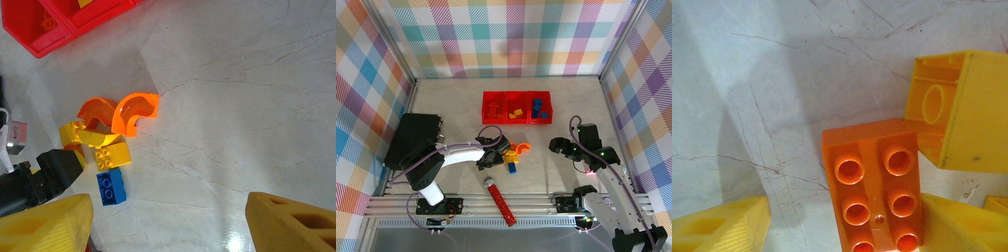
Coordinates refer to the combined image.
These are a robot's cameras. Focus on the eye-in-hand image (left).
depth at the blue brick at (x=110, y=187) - 30 cm
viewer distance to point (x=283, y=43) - 20 cm
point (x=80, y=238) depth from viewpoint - 8 cm
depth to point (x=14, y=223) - 7 cm
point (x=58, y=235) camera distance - 7 cm
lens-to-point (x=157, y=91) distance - 28 cm
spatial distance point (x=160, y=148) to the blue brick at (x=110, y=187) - 10 cm
